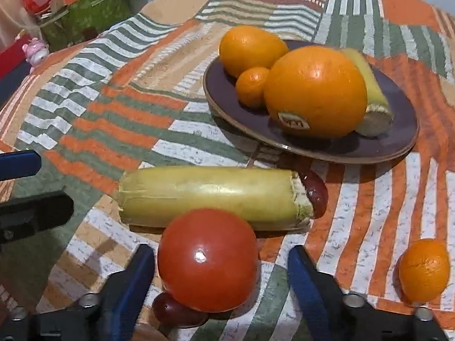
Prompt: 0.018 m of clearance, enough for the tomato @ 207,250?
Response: Nope

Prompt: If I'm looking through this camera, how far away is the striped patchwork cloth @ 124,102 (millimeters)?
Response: Around 230 mm

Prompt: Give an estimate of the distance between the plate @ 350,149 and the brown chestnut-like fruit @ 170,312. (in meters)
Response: Around 0.147 m

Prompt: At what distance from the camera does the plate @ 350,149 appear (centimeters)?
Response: Around 15.5 cm

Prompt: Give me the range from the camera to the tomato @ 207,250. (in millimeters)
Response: Around 101 mm

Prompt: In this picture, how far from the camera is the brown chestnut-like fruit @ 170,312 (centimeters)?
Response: Around 11.5 cm

